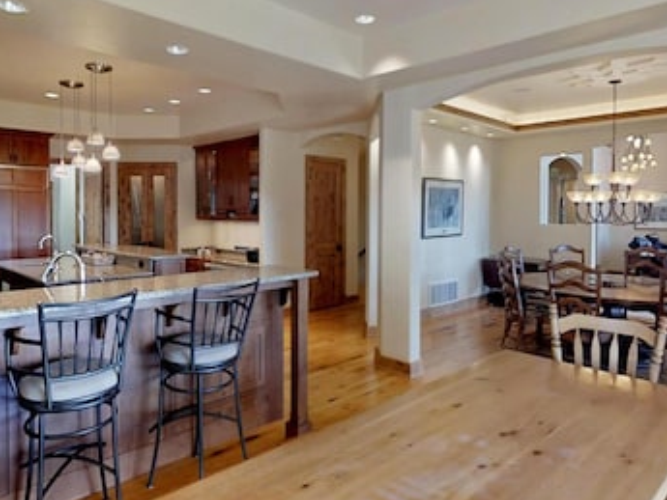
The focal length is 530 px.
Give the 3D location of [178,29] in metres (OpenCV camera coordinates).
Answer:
(-0.91, -1.29, 2.98)

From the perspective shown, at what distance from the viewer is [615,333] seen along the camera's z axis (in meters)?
2.32

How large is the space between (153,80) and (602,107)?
223 inches

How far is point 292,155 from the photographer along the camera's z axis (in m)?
7.16

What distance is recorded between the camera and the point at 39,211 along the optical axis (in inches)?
261

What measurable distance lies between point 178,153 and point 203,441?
6.00 metres

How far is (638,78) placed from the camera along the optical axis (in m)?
5.57

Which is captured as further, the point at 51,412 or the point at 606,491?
the point at 51,412

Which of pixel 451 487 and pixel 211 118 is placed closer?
pixel 451 487

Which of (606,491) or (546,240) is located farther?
(546,240)

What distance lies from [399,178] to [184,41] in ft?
7.23

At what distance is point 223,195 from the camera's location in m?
7.73

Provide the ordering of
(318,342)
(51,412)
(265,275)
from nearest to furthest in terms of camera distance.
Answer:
(51,412) < (265,275) < (318,342)

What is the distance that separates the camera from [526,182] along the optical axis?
27.6 feet

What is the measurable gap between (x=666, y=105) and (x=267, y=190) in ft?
16.4

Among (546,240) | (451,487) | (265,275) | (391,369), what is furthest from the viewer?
(546,240)

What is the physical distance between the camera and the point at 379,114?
4.92 meters

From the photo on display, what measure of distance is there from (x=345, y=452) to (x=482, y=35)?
9.54ft

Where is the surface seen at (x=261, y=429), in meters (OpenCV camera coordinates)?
(-0.49, 1.18, 3.56)

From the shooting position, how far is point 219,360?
288 cm

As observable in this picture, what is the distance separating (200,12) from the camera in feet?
9.75

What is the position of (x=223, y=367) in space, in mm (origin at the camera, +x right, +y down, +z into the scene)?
(-613, 640, 2918)

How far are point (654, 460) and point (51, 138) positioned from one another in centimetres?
763
